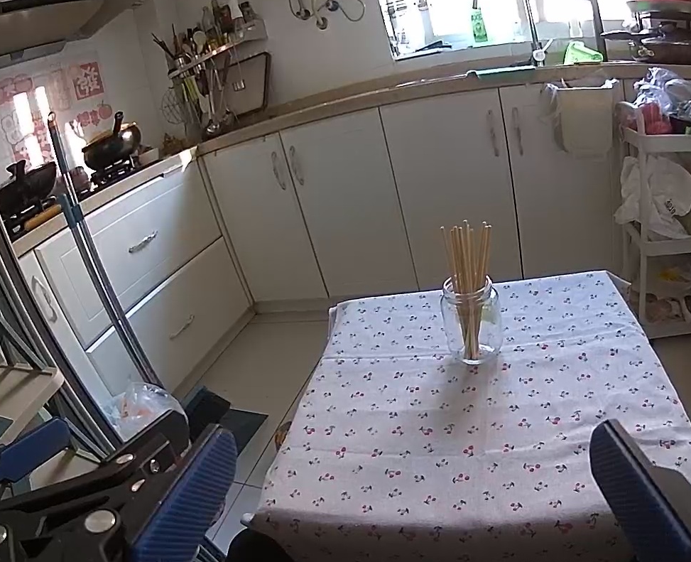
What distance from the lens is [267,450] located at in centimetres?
116.6

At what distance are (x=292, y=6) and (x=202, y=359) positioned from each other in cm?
154.9

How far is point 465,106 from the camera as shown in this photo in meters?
1.185

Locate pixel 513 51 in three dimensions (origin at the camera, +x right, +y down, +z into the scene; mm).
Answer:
(632, -936, 1489)

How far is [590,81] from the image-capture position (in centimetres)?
97.5

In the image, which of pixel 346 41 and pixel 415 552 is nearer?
pixel 415 552

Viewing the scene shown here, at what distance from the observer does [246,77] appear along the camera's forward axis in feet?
6.040

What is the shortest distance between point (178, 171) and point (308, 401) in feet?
3.931

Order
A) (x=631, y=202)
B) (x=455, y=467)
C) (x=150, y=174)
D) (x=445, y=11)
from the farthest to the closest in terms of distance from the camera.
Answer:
(x=445, y=11)
(x=150, y=174)
(x=631, y=202)
(x=455, y=467)

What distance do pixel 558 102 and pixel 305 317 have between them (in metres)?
1.240

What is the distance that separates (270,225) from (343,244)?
11.75 inches

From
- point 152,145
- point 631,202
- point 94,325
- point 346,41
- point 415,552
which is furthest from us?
point 152,145

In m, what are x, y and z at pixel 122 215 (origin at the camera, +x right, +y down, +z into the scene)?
(-0.729, -0.216, 1.279)

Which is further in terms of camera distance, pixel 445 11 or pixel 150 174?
pixel 445 11

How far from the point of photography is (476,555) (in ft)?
1.210

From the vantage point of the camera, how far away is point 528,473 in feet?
1.327

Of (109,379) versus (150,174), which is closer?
(109,379)

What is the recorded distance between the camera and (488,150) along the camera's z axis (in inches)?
48.18

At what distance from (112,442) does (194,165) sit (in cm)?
118.6

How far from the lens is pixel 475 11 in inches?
57.53

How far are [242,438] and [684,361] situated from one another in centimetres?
130.0

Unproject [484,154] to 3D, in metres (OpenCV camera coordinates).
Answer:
(0.408, -0.386, 1.233)

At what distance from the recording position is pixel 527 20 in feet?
4.622
